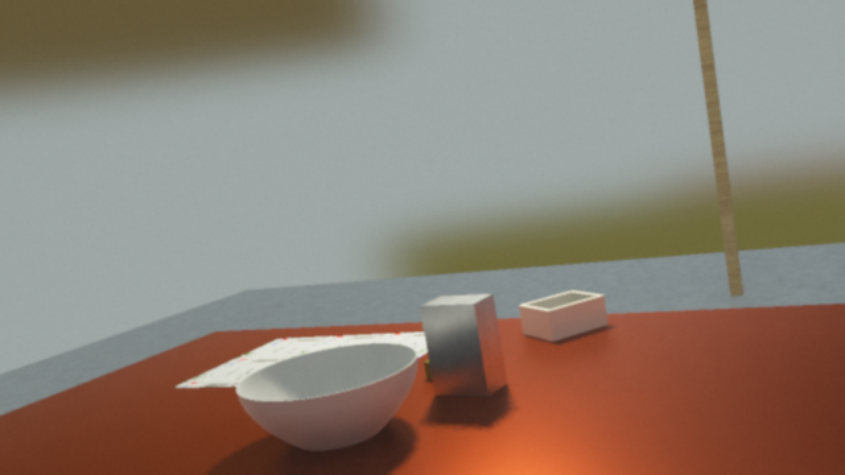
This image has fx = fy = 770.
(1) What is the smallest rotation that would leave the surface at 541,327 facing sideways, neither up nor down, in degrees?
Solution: 0
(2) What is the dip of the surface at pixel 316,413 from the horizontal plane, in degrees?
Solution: 69
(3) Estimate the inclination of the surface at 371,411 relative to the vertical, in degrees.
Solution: 32
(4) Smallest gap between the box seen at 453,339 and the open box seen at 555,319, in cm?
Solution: 14.2
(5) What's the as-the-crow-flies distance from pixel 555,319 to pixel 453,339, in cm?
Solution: 19.2
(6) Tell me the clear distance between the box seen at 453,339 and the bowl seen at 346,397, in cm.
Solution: 2.6
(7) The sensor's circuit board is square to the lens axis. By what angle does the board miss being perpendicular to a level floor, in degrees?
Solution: 6
